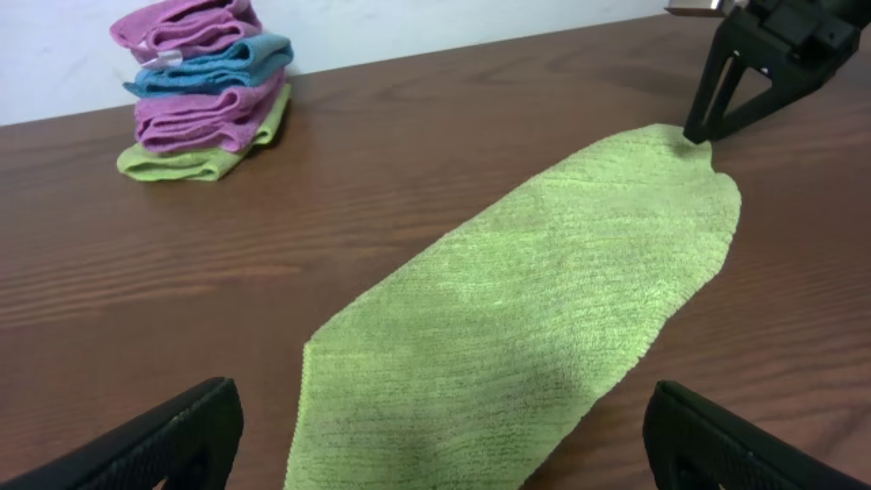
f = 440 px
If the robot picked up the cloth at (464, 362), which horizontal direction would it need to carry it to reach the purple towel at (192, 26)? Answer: left
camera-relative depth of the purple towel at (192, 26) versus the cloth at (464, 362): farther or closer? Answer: farther
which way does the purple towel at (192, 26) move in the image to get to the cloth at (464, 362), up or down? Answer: down
